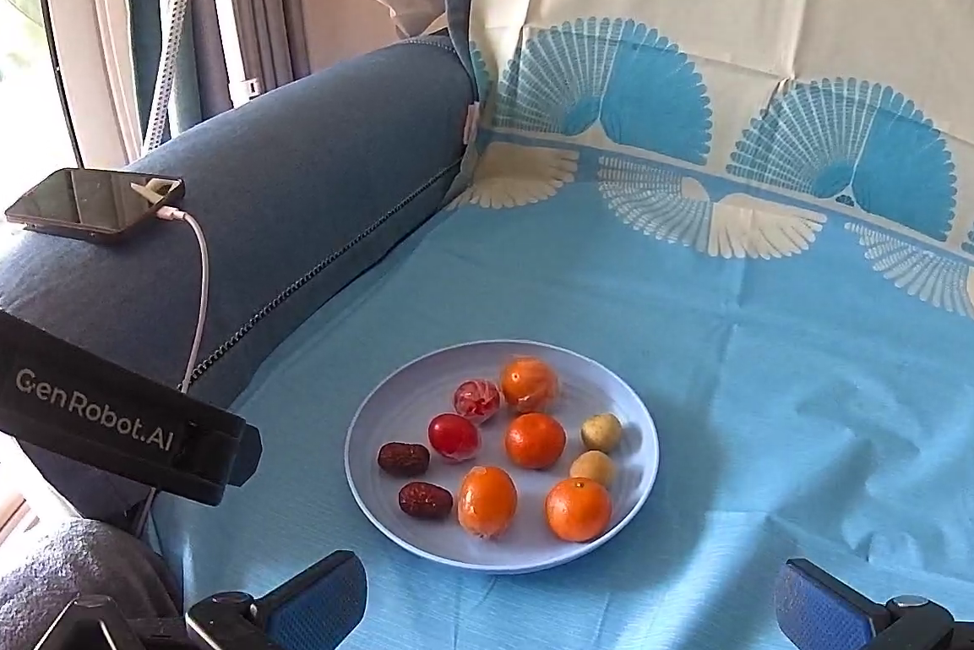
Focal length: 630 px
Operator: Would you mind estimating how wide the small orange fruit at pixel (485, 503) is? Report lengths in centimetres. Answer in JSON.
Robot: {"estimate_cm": 3.5}
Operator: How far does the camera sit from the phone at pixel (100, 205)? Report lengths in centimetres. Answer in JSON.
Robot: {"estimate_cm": 34.5}
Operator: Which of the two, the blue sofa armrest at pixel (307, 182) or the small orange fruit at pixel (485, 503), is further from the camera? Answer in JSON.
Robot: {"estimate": "blue sofa armrest"}
